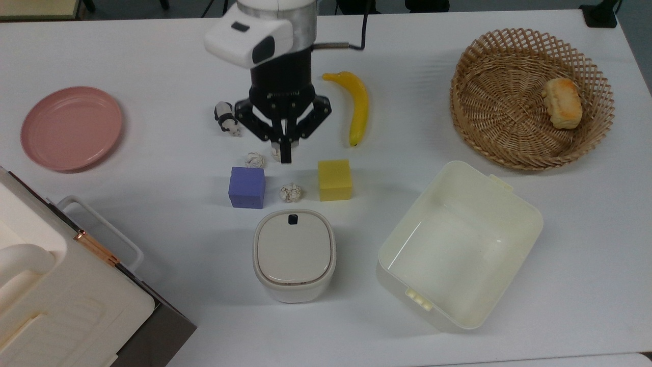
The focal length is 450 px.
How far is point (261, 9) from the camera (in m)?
0.465
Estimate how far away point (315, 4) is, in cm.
48.7
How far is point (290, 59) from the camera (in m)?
0.512
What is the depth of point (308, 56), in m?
0.530
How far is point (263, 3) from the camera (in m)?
0.462
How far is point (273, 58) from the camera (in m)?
0.511
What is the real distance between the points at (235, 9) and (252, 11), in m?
0.028
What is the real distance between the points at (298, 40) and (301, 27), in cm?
1.3
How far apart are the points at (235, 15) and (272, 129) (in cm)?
15.8
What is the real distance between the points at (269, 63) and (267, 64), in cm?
0.5
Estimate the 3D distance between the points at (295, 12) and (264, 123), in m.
0.181
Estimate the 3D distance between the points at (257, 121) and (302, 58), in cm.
11.8
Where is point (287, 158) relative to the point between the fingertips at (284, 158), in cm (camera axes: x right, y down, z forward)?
0.5, 0.1, -1.4
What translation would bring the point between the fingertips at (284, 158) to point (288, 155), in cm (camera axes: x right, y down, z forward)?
0.7, -0.3, -1.7
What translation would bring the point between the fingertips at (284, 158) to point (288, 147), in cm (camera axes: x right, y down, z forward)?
0.7, -1.5, -2.7
